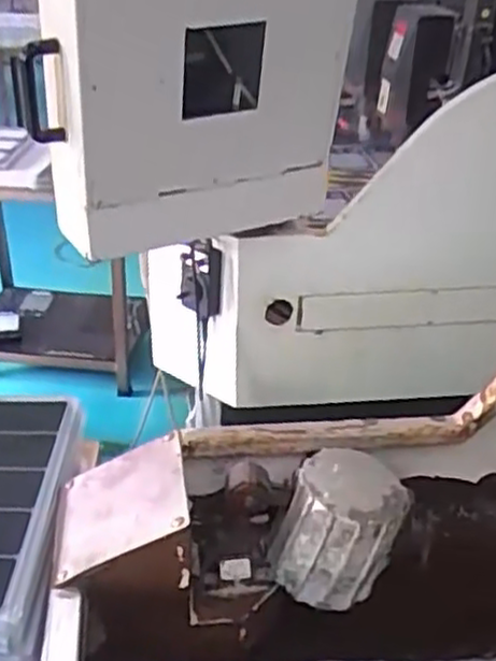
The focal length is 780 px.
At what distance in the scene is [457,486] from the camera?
814 millimetres

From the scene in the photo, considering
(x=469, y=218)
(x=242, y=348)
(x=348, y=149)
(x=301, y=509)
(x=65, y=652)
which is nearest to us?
(x=65, y=652)

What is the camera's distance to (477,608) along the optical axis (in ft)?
2.994

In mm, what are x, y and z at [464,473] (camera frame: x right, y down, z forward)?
(219, 146, 803)

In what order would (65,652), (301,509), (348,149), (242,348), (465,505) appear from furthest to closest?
(348,149)
(242,348)
(465,505)
(301,509)
(65,652)

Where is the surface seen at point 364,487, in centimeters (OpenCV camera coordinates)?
(10.2, 13.8, 68.8)

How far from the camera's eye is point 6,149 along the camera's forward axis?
8.855 ft

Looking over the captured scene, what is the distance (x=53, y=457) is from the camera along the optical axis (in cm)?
78.9

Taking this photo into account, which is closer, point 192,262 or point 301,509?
point 301,509

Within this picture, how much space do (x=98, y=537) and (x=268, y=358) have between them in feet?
2.827

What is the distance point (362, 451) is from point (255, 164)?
1.971ft

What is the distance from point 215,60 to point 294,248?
32.4 cm

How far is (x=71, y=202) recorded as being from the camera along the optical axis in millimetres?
1185

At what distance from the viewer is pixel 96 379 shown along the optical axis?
2.609m

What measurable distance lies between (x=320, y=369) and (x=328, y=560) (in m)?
0.807

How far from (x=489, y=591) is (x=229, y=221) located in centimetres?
69.7

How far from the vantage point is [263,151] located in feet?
3.952

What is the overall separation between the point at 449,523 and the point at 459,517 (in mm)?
13

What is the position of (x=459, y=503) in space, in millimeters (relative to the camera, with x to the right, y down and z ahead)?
(222, 183, 827)

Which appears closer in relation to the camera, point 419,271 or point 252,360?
point 419,271

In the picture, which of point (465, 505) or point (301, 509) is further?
point (465, 505)

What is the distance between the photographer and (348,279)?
1.378 metres

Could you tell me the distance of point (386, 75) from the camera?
1806 mm
